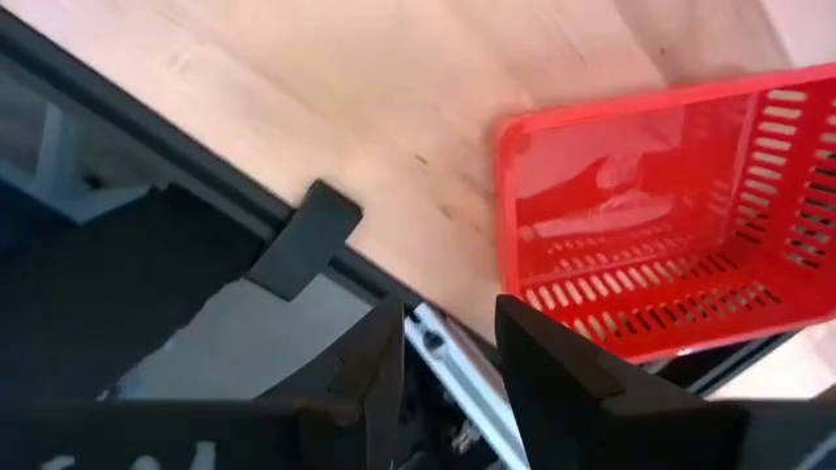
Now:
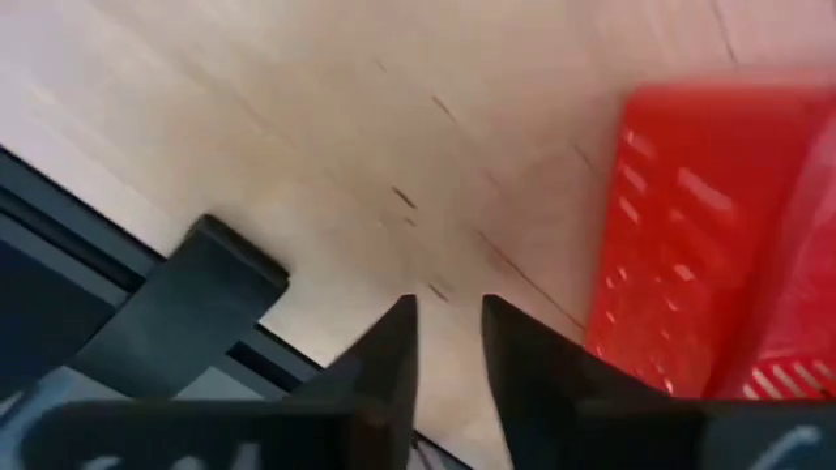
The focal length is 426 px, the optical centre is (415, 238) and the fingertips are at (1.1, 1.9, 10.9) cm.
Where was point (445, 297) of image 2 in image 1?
[451, 217]
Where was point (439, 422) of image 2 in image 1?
[456, 304]
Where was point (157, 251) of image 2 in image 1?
[291, 205]
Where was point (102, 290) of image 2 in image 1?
[262, 232]
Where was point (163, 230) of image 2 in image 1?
[295, 192]
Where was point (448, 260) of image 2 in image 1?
[449, 193]
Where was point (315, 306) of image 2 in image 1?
[376, 228]
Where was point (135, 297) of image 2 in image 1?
[280, 234]
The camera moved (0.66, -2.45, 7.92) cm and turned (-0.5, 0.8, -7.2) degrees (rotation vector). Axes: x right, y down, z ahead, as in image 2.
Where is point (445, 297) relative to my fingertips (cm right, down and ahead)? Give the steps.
Same point in image 1: (451, 217)
Lens distortion: small
Without the rotation = (451, 217) rotated by (0.5, -0.8, 7.2) degrees = (448, 218)
Parallax in y = 218 - 297 = -79 px
Pixels from centre = 218 - 238 = -20 px
Depth = (focal length * move down - pixels from centre * move ahead) / parallax = (426 * (-2.45) - (-20) * 7.92) / (-79) = (-1043.7 - (-158.4)) / (-79) = -885.3 / (-79) = 11.2 cm
Right of the camera = (x - centre x) * depth / focal length = (445 - 415) * 11.2 / 426 = 0.8 cm
Down from the camera = (y - centre y) * depth / focal length = (297 - 238) * 11.2 / 426 = 1.6 cm
Offset = (right, down, depth) - fingertips = (0.8, 1.6, 11.2) - (1.1, 1.9, 10.9) = (-0.3, -0.3, 0.3) cm
Is that point where the fingertips would close? yes
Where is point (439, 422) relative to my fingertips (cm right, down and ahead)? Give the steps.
Same point in image 1: (456, 304)
Lens distortion: small
Without the rotation = (456, 304) rotated by (0.5, -0.8, 7.2) degrees = (442, 304)
Parallax in y = 304 - 422 = -118 px
Pixels from centre = 304 - 238 = 66 px
Depth = (focal length * move down - pixels from centre * move ahead) / parallax = (426 * (-2.45) - 66 * 7.92) / (-118) = (-1043.7 - 522.72) / (-118) = -1566.42 / (-118) = 13.3 cm
Right of the camera = (x - centre x) * depth / focal length = (439 - 415) * 13.3 / 426 = 0.7 cm
Down from the camera = (y - centre y) * depth / focal length = (422 - 238) * 13.3 / 426 = 5.7 cm
Offset = (right, down, depth) - fingertips = (0.7, 5.7, 13.3) - (1.1, 1.9, 10.9) = (-0.4, 3.8, 2.4) cm
Is that point where the fingertips would close? no
